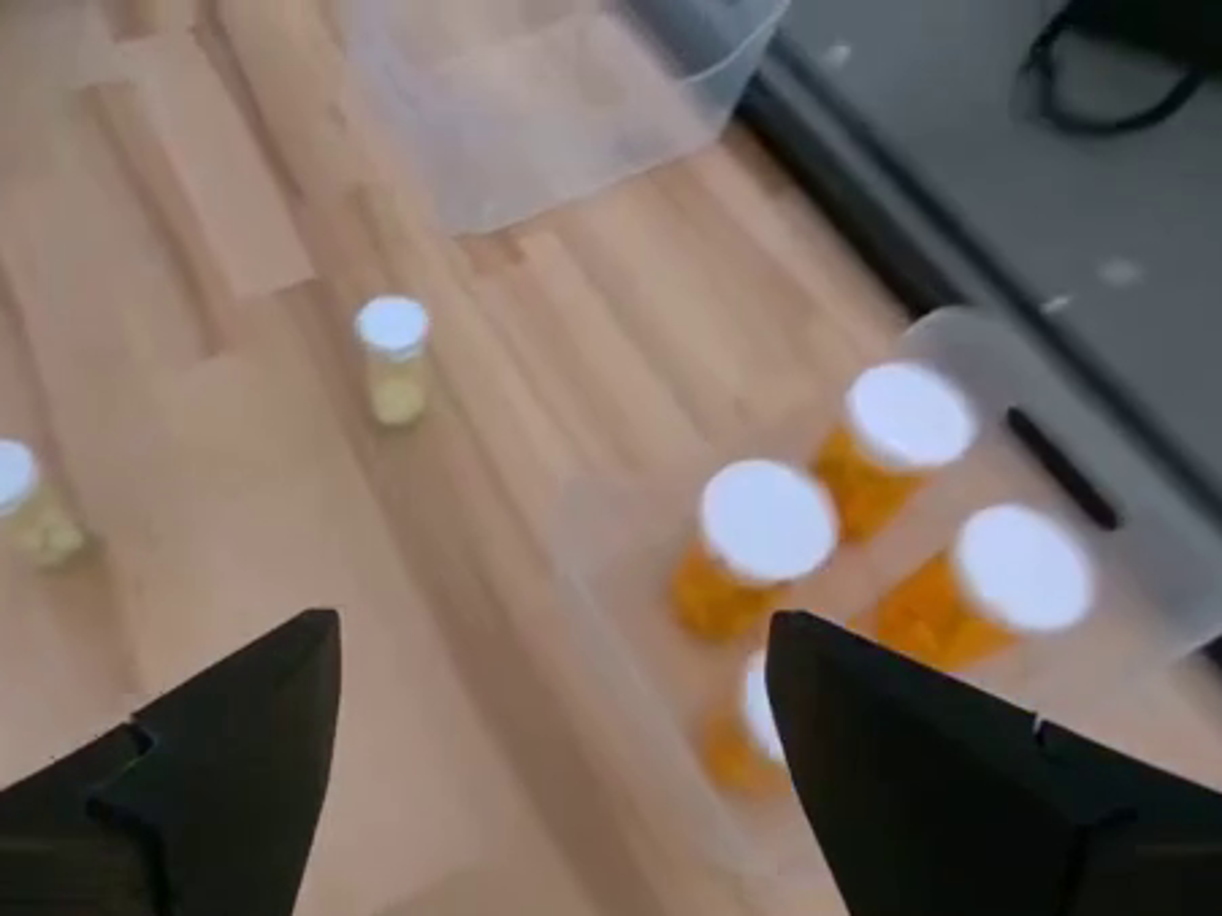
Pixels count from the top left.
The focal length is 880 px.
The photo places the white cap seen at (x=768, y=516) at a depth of twenty-nine centimetres.
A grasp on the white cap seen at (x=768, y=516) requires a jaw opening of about five centimetres.
